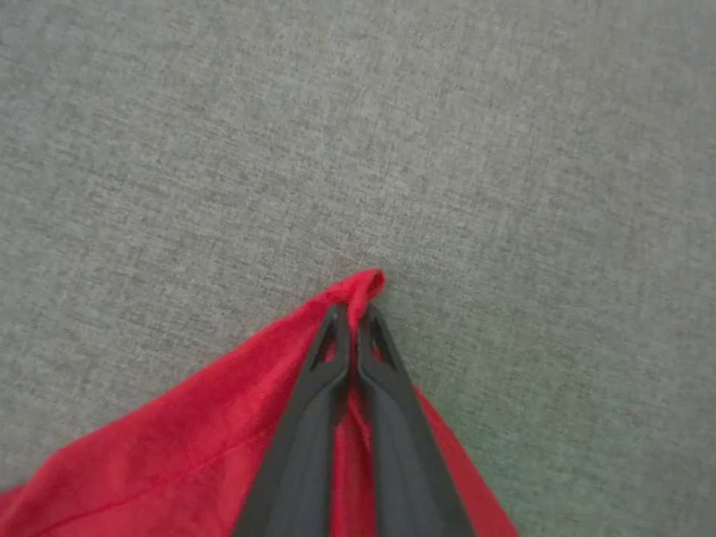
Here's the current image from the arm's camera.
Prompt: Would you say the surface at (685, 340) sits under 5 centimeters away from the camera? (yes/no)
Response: no

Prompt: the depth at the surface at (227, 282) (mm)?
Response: approx. 96 millimeters

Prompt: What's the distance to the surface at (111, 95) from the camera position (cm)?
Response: approx. 10.0 centimeters

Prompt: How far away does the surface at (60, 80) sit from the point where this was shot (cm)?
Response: approx. 9.9 centimeters

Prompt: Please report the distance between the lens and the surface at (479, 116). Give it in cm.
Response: approx. 11.4 centimeters

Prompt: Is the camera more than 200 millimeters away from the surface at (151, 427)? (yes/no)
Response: no

